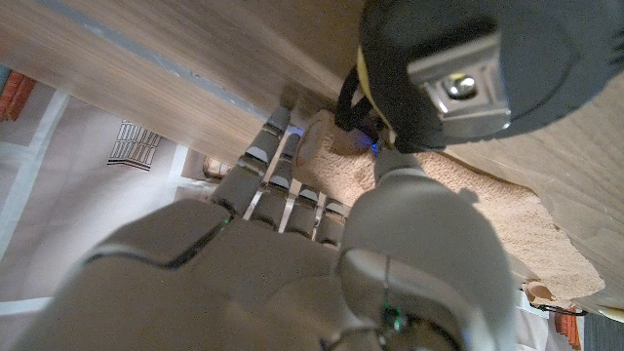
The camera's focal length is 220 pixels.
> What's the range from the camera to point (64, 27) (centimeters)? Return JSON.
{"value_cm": 16.4}
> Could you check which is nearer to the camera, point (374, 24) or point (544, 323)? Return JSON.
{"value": "point (374, 24)"}
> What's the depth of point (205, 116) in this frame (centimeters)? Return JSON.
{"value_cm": 23.1}
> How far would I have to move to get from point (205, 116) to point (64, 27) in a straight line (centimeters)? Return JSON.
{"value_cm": 10.7}
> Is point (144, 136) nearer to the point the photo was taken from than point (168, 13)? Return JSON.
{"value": false}
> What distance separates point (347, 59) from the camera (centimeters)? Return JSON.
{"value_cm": 10.8}
